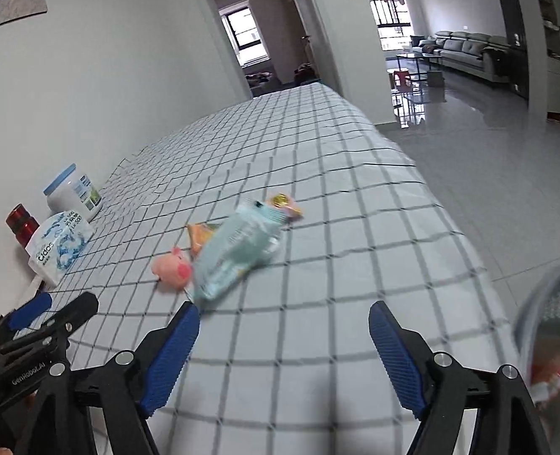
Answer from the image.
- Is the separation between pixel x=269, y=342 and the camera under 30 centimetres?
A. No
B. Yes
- B. Yes
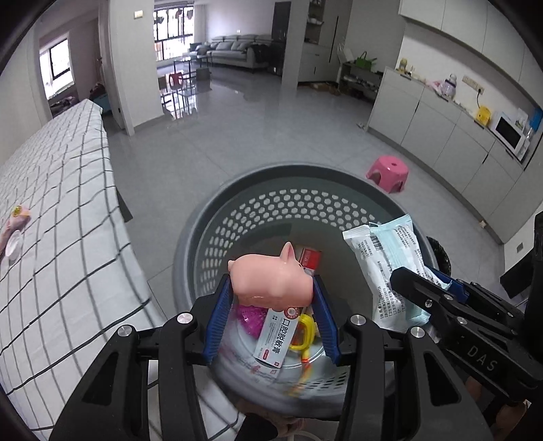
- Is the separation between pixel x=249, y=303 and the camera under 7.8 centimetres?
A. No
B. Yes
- A. No
